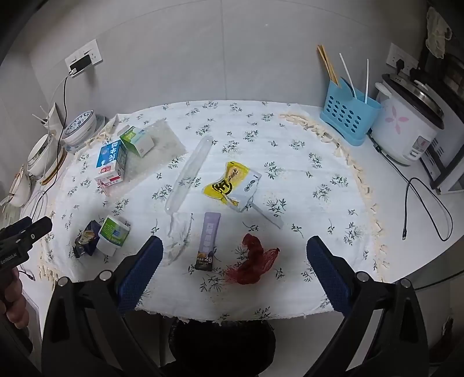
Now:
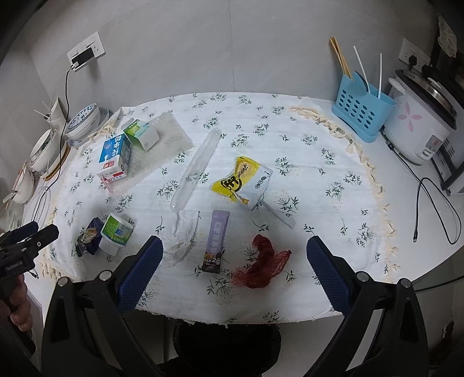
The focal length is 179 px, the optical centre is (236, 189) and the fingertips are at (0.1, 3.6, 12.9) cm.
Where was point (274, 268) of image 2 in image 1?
[264, 265]
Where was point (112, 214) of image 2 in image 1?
[109, 216]
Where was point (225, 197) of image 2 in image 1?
[217, 200]
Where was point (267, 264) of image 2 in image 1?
[257, 262]
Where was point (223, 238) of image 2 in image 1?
[215, 238]
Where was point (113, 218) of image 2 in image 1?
[110, 220]
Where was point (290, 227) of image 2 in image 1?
[279, 227]
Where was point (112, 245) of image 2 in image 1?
[110, 246]
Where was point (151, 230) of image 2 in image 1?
[147, 231]
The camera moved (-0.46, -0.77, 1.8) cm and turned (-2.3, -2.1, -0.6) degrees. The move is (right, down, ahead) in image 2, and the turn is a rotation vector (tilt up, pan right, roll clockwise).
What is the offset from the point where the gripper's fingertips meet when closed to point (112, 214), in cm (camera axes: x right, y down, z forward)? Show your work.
Match in image 1: (109, 216)
Lens distortion: too large to triangulate
Depth by eye ≈ 25.6 cm
Right of the camera ≈ -21.7 cm
Down from the camera ≈ 4.5 cm
From the fingertips = (right, down, depth) - fingertips = (-21.7, 4.5, 25.6) - (0.1, 3.6, 12.9) = (-21.8, 0.9, 12.7) cm
Between the fingers? no
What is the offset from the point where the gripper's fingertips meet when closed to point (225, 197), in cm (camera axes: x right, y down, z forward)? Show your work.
Match in image 1: (217, 200)
Lens distortion: small
Without the rotation = (217, 200) rotated by (2.3, 2.1, 0.6) degrees = (224, 193)
Disparity in y = 193 - 197 = -4 px, too small to triangulate
Depth by eye ≈ 30.9 cm
Right of the camera = (x - centre x) * depth / focal length = (225 - 236) * 30.9 / 179 = -1.9 cm
Down from the camera = (y - centre y) * depth / focal length = (197 - 189) * 30.9 / 179 = 1.4 cm
From the fingertips = (right, down, depth) - fingertips = (-1.9, 1.4, 30.9) - (0.1, 3.6, 12.9) = (-2.0, -2.2, 18.0) cm
Between the fingers? no
